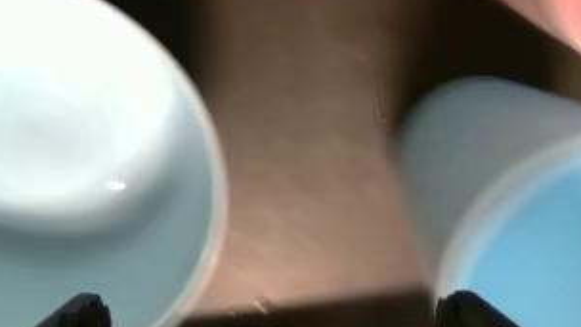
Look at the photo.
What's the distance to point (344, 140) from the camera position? approx. 8.4 inches
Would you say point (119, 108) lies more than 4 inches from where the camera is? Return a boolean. true
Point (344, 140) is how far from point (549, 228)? approx. 2.7 inches
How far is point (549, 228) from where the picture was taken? approx. 7.3 inches
